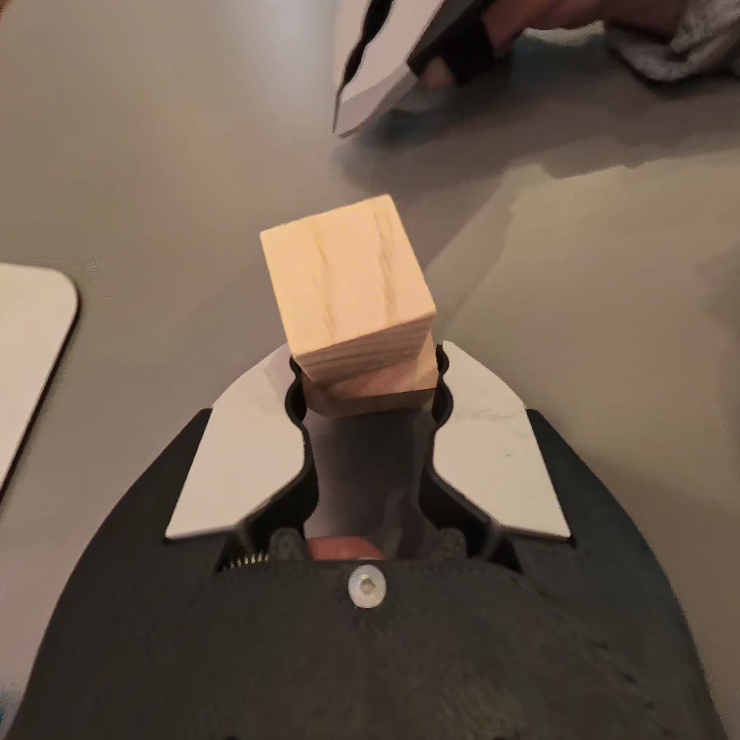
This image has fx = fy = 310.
Say whether point x=279, y=495 is located less than 2.7 cm from the camera that shot this. Yes or no?
Answer:
no
Between point x=549, y=505 and point x=443, y=474, what's the distance?
Answer:
Just about 2.2 cm.
Find the distance between point x=701, y=446 and the camera.
Answer:
About 14.6 cm from the camera.
Are the camera and point x=541, y=533 separated by more than 10 cm? Yes or no?
Answer:
no
From the viewpoint of this shot, is point x=549, y=505 under 11 cm away? Yes or no?
Answer:
yes
Need to know how much deeper point x=48, y=109 is than point x=473, y=206.
Answer:
My estimate is 4.7 cm.
